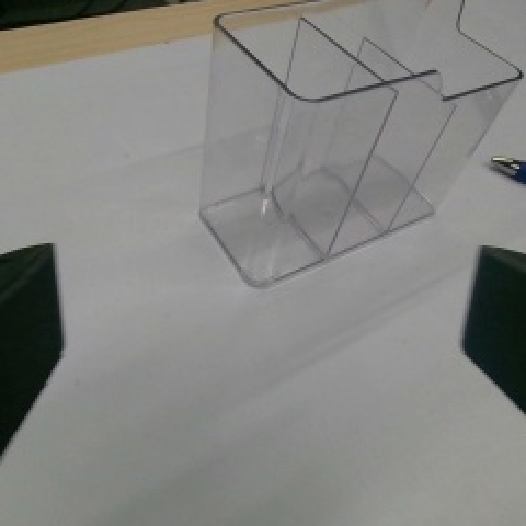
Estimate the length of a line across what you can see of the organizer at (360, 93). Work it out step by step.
Actual size ≈ 12.8 cm
Edge pixels: (207, 143), (476, 143)
Size in the image = 476 - 207 = 269 px
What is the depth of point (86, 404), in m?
0.184
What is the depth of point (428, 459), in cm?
18.4
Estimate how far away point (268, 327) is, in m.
0.214
